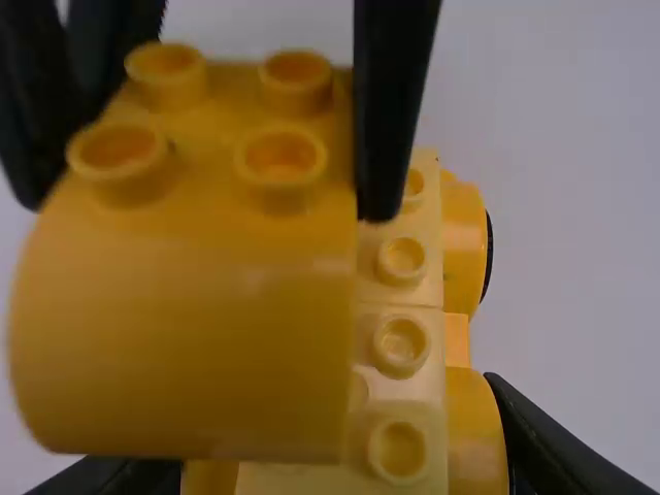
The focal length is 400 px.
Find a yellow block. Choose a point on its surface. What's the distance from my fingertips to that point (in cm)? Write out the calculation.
Where the fingertips would meet: pixel (340, 397), depth ≈ 9.5 cm
Yellow block: pixel (182, 319), depth ≈ 3.6 cm
Forward = object depth − fingertip depth = 3.6 − 9.5 = -5.9 cm
Right of the fingertips ≈ -1.5 cm
Down from the fingertips ≈ -2.8 cm
Total distance = √(forward² + right² + down²) = √((-5.9)² + (-1.5)² + (-2.8)²) = 6.7 cm
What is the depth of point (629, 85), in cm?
15.2
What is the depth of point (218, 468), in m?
0.067
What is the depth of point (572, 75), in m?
0.155
